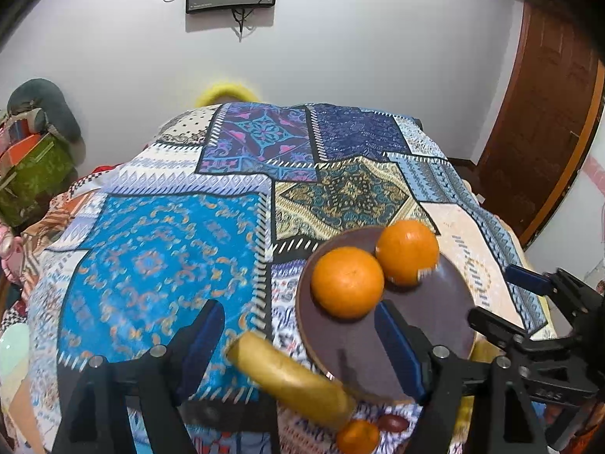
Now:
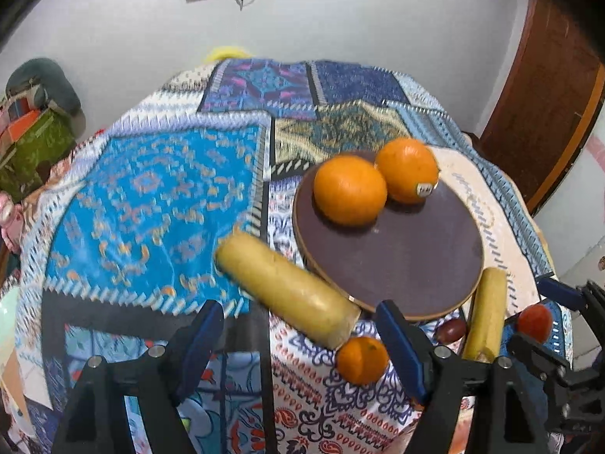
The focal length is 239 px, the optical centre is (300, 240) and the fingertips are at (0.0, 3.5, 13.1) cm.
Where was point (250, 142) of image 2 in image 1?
[251, 215]
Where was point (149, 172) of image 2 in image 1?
[150, 250]
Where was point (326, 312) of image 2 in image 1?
[327, 406]
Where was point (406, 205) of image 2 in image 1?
[405, 287]
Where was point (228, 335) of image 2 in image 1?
[241, 419]
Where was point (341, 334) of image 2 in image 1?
[339, 422]
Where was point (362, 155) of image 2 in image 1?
[363, 242]
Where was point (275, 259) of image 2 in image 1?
[281, 362]
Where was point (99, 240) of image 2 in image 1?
[108, 323]
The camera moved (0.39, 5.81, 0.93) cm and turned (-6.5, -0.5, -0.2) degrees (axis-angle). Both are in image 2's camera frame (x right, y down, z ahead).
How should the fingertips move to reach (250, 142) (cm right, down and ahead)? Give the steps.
Same point in image 1: (251, 215)
Lens distortion: too large to triangulate
Estimated depth ≈ 28.2 cm
Right of the camera ≈ -6.4 cm
Down from the camera ≈ -12.3 cm
Offset = (right, down, depth) - fingertips = (-6.4, -12.3, 28.2) - (0.0, 3.5, 13.1) = (-6.4, -15.8, 15.1) cm
Between the fingers? no
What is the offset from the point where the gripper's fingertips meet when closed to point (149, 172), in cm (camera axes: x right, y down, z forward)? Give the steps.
Same point in image 1: (150, 250)
Lens distortion: too large to triangulate
Estimated depth ≈ 21.0 cm
Right of the camera ≈ -16.2 cm
Down from the camera ≈ -7.2 cm
Offset = (right, down, depth) - fingertips = (-16.2, -7.2, 21.0) - (0.0, 3.5, 13.1) = (-16.2, -10.7, 7.9) cm
Between the fingers? no
